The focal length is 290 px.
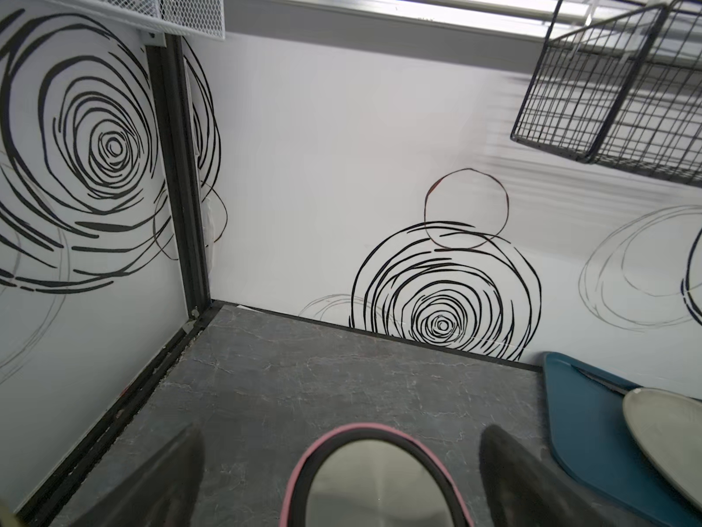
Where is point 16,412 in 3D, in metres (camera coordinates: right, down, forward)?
(-0.313, 0.130, 0.264)

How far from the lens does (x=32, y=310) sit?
0.27m

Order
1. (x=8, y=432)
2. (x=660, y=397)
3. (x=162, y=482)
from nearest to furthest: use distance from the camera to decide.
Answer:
1. (x=162, y=482)
2. (x=8, y=432)
3. (x=660, y=397)

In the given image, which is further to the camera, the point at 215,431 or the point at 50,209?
the point at 215,431

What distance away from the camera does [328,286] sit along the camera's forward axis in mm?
513

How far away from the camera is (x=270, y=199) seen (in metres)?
0.46

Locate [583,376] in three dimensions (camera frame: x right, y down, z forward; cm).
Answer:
(37.6, 17.1, 48.4)

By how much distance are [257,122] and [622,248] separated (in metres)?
0.55

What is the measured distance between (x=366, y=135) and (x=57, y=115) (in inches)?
12.91

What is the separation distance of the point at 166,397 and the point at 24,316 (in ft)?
0.51

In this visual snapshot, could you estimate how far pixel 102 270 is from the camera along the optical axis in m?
0.33

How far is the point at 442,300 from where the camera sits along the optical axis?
503mm

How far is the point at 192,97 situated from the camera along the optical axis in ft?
1.36

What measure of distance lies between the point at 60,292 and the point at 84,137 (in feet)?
0.49

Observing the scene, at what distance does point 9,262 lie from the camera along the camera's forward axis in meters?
0.24

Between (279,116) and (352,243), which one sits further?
(352,243)

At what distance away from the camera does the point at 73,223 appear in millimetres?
293
